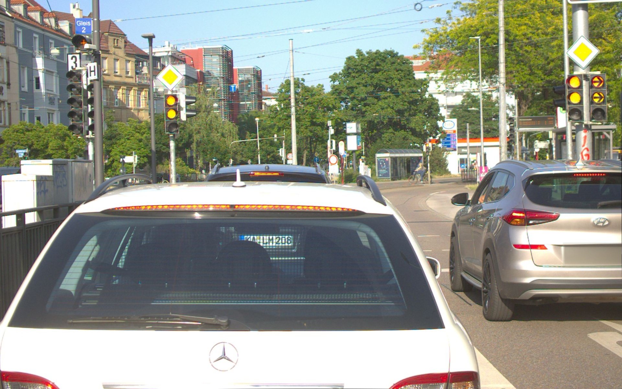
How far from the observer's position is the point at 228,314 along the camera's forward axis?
334 cm

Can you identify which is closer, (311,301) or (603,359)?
(311,301)

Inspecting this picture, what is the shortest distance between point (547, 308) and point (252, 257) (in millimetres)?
8123

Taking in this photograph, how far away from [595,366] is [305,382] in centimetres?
604

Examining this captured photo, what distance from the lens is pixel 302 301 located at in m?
3.42

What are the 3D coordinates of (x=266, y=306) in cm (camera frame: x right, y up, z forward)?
(-13, -36, 349)

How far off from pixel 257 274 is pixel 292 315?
66cm

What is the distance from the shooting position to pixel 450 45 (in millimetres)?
71138

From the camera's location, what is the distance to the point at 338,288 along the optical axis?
3.46 meters

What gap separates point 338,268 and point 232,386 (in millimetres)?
555

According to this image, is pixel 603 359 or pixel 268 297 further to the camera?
pixel 603 359

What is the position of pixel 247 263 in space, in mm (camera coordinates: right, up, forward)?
(-201, -235, 3619)

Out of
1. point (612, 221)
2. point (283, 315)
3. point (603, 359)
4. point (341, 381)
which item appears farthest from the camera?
point (612, 221)

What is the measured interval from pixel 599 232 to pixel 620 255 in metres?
0.33

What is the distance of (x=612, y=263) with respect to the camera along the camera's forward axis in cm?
1051

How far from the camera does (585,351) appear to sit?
960 centimetres

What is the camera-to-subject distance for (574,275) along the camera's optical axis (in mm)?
10389

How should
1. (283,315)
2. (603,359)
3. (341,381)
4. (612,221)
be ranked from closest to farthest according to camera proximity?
1. (341,381)
2. (283,315)
3. (603,359)
4. (612,221)

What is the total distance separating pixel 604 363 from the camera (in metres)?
8.98

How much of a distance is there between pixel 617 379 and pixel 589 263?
2.27 metres

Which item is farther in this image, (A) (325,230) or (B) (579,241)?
(B) (579,241)

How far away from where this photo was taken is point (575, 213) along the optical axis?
34.4ft

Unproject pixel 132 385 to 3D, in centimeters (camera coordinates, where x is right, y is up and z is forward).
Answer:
(-52, -58, 330)
